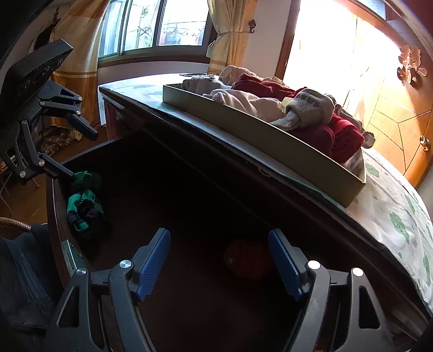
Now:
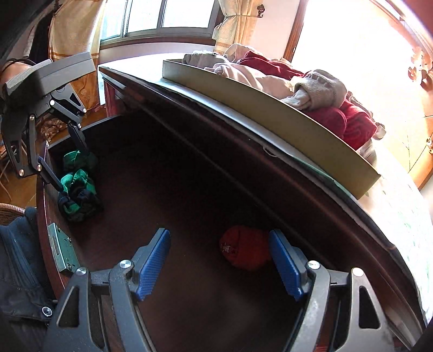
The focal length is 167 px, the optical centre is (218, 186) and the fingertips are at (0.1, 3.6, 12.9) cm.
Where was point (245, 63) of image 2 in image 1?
[239, 87]
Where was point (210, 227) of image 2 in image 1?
[213, 243]
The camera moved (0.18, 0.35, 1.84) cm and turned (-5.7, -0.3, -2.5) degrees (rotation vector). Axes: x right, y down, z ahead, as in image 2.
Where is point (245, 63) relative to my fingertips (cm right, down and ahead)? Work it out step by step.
Same point in image 1: (239, 87)
Lens distortion: too large to triangulate
Depth: about 22.5 cm
Right of the camera: about 4.5 cm
Down from the camera: about -21.0 cm
Offset = (right, down, depth) - fingertips = (4.5, -21.0, 22.5) - (0.1, 3.6, 12.9) = (4.4, -24.6, 9.6) cm
Between the fingers? no
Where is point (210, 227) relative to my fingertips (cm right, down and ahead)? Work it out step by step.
Same point in image 1: (213, 243)
Lens distortion: small
Without the rotation = (213, 243) rotated by (5.7, 0.3, 2.5) degrees = (212, 225)
Shift in x = 212 - 210 = 2 px, too small to triangulate
Depth: about 23.4 cm
Right of the camera: about -1.2 cm
Down from the camera: about 5.9 cm
Offset = (right, down, depth) - fingertips = (-1.2, 5.9, 23.4) - (0.1, 3.6, 12.9) = (-1.3, 2.3, 10.5) cm
Between the fingers? no
